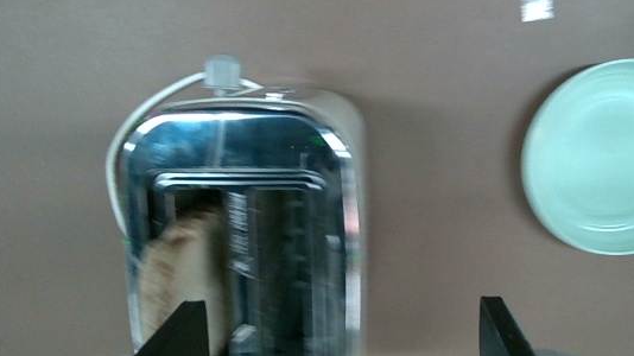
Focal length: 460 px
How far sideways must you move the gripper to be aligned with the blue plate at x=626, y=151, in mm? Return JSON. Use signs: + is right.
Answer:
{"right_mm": 268}
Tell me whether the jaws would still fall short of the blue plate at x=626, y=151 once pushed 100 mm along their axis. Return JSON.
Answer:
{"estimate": true}
